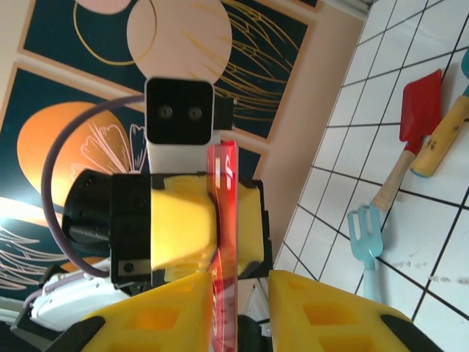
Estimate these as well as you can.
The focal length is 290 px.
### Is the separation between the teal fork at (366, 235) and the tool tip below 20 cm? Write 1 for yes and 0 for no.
0

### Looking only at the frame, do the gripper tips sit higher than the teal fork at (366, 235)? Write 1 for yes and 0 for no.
0

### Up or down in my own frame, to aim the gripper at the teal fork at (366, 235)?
down

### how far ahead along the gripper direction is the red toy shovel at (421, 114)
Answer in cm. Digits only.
32.5

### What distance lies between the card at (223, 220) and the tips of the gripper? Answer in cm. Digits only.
2.2

